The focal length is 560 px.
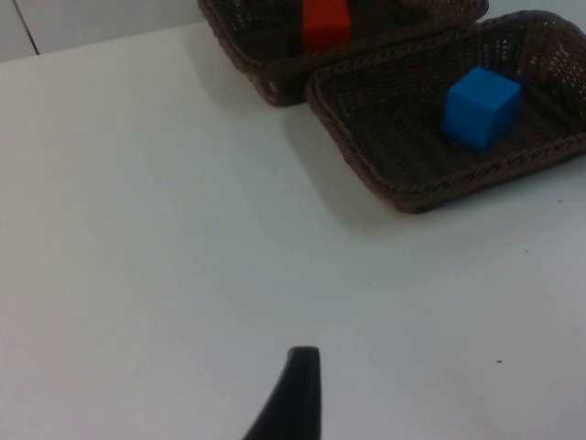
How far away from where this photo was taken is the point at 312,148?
22.75 inches

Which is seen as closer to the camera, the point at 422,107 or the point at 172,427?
the point at 172,427

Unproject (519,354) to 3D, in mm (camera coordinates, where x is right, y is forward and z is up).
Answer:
(167, 425, -93)

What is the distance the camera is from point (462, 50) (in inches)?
23.28

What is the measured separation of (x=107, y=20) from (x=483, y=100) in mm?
465

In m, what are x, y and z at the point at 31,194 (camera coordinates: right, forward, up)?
(-0.256, 0.549, 0.034)

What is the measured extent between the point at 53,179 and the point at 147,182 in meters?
0.095

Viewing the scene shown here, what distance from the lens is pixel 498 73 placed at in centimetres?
61.8

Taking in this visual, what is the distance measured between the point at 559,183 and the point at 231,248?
0.314 m

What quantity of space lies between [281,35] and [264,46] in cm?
3.1

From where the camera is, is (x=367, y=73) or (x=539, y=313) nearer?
(x=539, y=313)

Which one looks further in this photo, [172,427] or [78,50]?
[78,50]

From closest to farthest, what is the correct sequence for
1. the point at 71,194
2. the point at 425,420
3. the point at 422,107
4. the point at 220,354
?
the point at 425,420 → the point at 220,354 → the point at 71,194 → the point at 422,107

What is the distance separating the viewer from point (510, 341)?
1.418 feet

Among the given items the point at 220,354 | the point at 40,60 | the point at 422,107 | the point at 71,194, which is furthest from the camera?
the point at 40,60

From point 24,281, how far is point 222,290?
0.560ft

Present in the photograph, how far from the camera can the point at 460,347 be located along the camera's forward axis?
1.412 ft

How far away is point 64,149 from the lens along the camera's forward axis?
0.589 meters

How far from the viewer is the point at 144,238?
0.509 meters

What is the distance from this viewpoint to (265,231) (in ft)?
1.673

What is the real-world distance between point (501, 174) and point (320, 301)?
184mm

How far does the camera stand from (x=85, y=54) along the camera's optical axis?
70.0cm

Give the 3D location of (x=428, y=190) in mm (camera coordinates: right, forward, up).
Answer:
(106, 454, 32)
